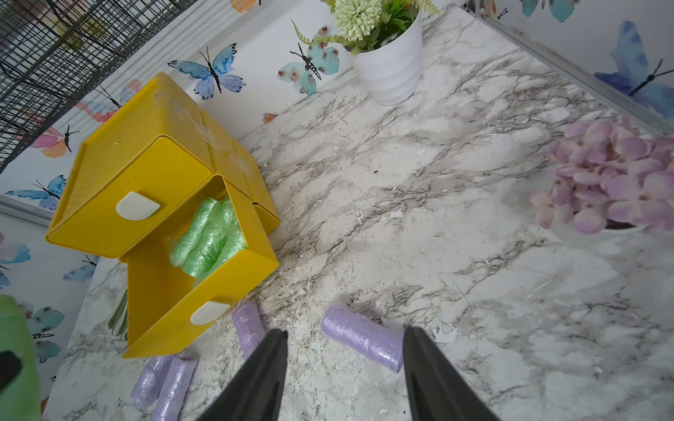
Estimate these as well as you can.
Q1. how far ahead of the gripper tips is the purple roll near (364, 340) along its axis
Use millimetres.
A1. Approx. 112 mm.

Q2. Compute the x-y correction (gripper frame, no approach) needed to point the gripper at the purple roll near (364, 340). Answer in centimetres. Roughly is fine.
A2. Move 3 cm right and 15 cm down.

